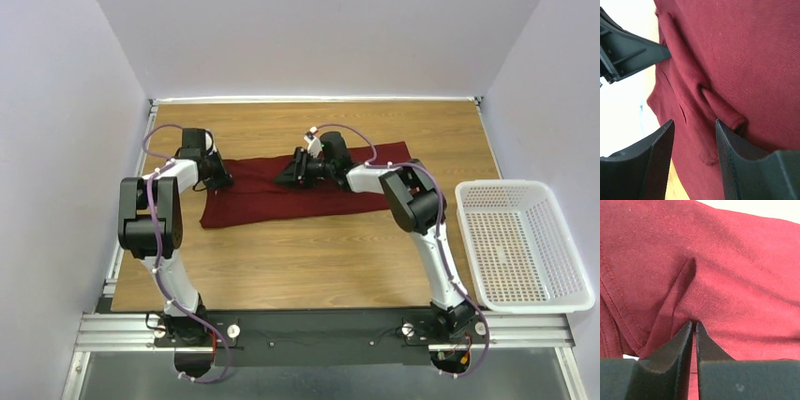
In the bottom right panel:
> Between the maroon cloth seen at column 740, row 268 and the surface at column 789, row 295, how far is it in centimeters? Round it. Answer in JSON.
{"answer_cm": 6}
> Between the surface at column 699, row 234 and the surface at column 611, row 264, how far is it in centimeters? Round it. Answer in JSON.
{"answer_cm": 6}
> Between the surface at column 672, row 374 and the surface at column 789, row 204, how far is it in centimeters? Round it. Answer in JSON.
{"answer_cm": 16}
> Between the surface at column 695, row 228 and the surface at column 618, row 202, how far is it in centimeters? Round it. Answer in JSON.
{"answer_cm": 5}
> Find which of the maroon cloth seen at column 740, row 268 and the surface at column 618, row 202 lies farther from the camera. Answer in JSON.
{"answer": "maroon cloth seen at column 740, row 268"}
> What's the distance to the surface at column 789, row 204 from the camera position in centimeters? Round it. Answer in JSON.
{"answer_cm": 16}
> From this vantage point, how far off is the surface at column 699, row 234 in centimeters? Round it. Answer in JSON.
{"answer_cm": 13}
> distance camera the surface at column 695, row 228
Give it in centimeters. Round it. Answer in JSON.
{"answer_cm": 13}
